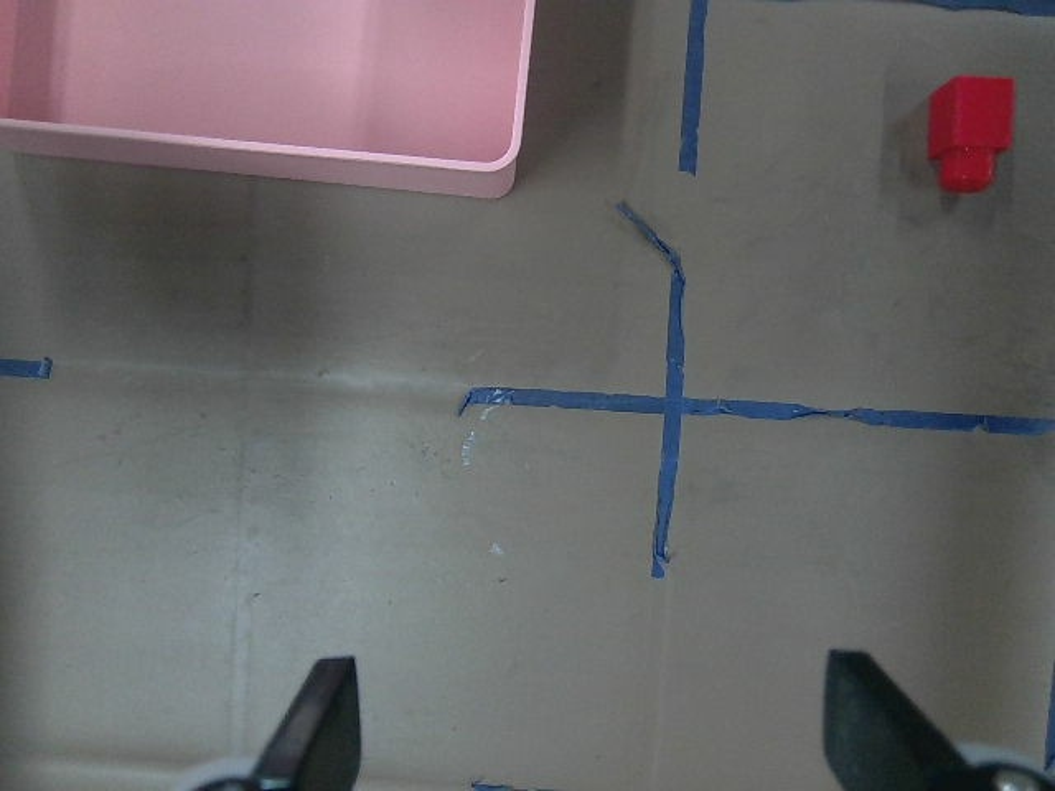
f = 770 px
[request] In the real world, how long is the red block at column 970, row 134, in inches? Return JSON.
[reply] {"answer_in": 2.4}
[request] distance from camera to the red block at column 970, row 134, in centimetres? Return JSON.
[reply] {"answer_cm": 40.4}
